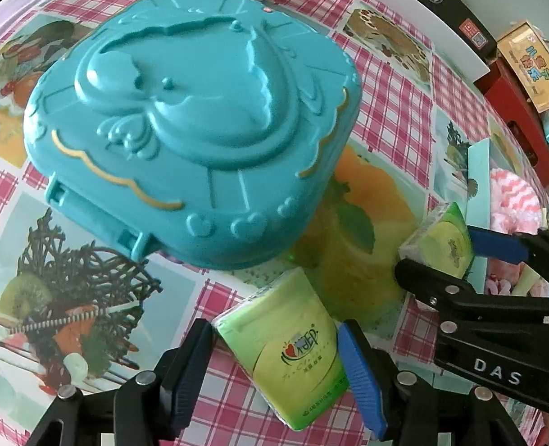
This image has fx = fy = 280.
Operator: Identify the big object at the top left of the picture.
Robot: It is a teal plastic container with a raised decorative design.
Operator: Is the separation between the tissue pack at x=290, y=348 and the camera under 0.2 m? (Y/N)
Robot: Y.
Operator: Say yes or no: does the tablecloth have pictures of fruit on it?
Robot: Yes, the tablecloth has fruit pictures on it.
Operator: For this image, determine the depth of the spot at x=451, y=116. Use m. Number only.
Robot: 0.244
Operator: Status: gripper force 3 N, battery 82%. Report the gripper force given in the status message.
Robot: 3 N
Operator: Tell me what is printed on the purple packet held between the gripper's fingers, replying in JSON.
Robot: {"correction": "the packet between the fingers is green, not purple", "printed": "a small heart-shaped logo"}
